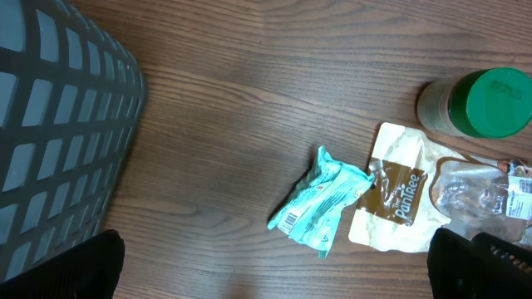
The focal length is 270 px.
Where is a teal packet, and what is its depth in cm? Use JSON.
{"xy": [335, 183], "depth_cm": 30.7}
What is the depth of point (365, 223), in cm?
34.5
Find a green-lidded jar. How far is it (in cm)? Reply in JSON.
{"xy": [474, 105], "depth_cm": 24.7}
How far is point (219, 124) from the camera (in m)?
0.329
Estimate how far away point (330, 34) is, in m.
0.318
